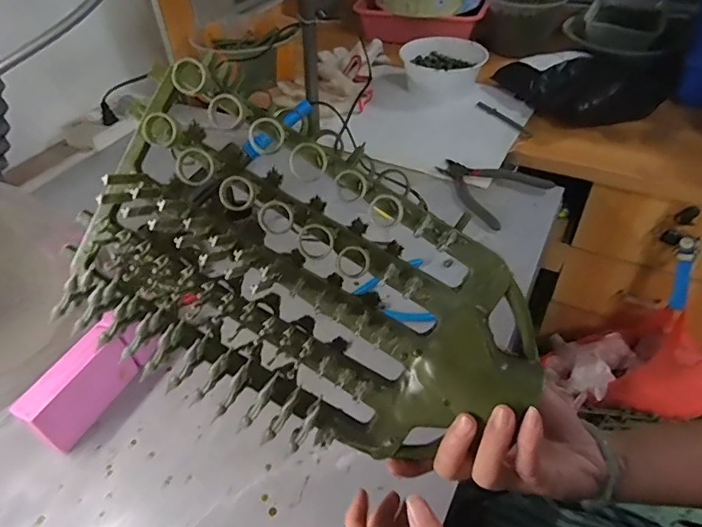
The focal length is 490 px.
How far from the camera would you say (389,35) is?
1187mm

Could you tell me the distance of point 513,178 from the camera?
769mm

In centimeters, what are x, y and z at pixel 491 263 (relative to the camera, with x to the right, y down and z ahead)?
(9.6, 0.0, 33.6)

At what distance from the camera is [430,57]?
1021mm

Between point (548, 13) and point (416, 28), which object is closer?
point (548, 13)

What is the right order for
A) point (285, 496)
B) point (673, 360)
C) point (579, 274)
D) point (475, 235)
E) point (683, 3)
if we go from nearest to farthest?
point (285, 496), point (475, 235), point (673, 360), point (579, 274), point (683, 3)

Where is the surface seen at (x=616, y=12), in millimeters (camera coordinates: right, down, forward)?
(597, -564, 1100)

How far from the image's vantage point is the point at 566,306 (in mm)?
995

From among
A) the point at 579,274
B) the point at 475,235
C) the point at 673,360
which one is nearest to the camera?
the point at 475,235

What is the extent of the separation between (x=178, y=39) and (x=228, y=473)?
2.978 feet

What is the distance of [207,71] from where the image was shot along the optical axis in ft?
1.055

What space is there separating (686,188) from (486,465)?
64.9cm

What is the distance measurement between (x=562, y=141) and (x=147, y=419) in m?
0.749

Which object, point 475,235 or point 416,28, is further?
point 416,28

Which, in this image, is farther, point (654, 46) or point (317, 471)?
point (654, 46)

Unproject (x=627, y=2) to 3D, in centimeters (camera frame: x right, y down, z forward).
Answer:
(61.5, -58.1, 108.7)

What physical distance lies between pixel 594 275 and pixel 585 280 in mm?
24

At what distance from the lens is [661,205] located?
2.545 ft

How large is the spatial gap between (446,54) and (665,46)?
1.299 ft

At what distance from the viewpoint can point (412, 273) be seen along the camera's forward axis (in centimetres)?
34.1

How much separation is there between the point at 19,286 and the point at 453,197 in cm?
60.1

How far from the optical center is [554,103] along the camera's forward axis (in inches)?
35.45

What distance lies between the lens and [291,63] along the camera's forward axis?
100.7cm
